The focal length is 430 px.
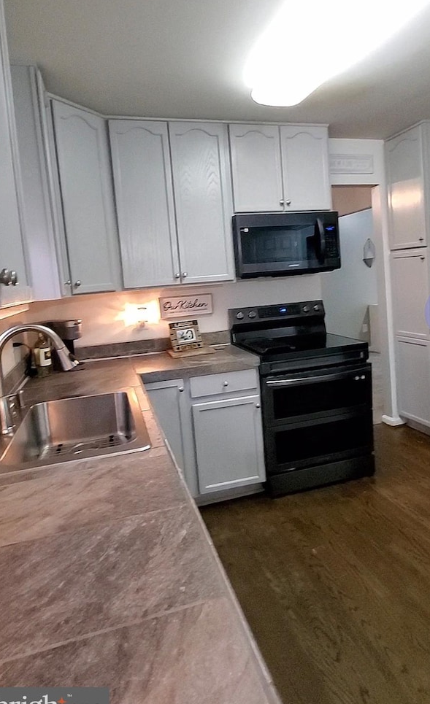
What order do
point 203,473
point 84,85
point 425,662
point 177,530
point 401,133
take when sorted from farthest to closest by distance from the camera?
1. point 401,133
2. point 203,473
3. point 84,85
4. point 425,662
5. point 177,530

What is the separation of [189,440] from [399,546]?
3.91ft

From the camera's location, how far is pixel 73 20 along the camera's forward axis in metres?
1.57

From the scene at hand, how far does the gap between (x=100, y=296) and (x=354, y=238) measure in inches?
192

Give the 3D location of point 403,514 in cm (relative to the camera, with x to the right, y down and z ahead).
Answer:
(102, 88, 235)

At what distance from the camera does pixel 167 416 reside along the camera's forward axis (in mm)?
2444

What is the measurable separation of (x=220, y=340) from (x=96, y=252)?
1048 millimetres

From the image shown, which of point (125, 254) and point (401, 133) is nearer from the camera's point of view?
point (125, 254)

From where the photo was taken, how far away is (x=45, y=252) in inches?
82.7

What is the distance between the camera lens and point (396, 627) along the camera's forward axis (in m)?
1.62

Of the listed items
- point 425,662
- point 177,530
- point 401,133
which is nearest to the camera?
point 177,530

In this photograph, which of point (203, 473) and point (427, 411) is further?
point (427, 411)

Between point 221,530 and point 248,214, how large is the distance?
1.88 m

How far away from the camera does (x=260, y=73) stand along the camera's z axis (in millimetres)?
1884

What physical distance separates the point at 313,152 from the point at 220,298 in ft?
3.76

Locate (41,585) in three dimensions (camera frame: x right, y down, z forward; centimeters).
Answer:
(-28, 37, 70)

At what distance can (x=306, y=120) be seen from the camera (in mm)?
2727

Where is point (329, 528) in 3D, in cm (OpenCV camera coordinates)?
(60, 92, 227)

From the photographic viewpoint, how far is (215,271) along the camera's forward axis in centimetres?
274

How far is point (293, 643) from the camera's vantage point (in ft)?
5.22

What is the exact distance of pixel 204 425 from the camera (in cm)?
249

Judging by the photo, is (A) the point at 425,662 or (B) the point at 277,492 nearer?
(A) the point at 425,662

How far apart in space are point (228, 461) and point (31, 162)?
1869 mm
